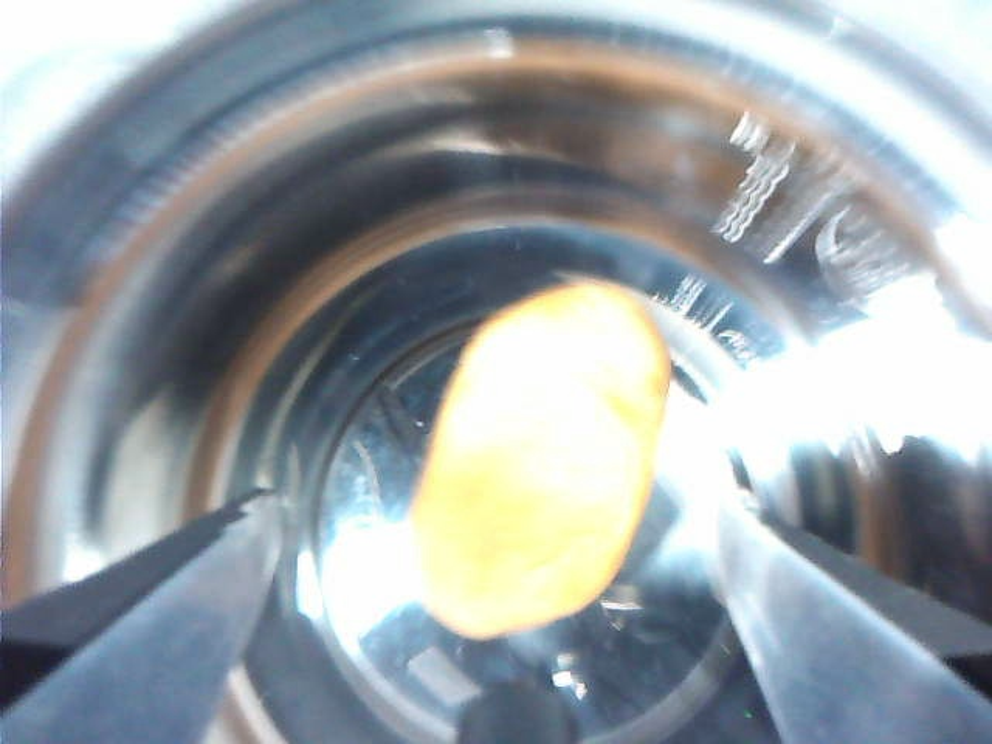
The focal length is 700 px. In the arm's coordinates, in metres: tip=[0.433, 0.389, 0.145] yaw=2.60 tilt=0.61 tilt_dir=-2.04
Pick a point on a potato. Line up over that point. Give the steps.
Potato: pixel (538, 461)
Spot straight below the gripper: (510, 508)
Offset right in the picture ≈ 0.006 m
Offset up in the picture ≈ 0.011 m
Picture right, in the arm's axes = (cos(yaw), sin(yaw)) = (cos(2.60), sin(2.60)) = (-0.857, 0.516)
Picture up, in the arm's axes = (-sin(yaw), cos(yaw)) = (-0.516, -0.857)
Move = offset right · picture right + offset up · picture up = 0.006 · (-0.857, 0.516) + 0.011 · (-0.516, -0.857) = (-0.011, -0.006) m
Target = tip + move = (0.433, 0.389) + (-0.011, -0.006) = (0.422, 0.383) m
Distance to move = √((-0.011)² + (-0.006)²) = 0.013 m
Lined up before moving (within 0.02 m)? 0.013 < 0.02, so yes
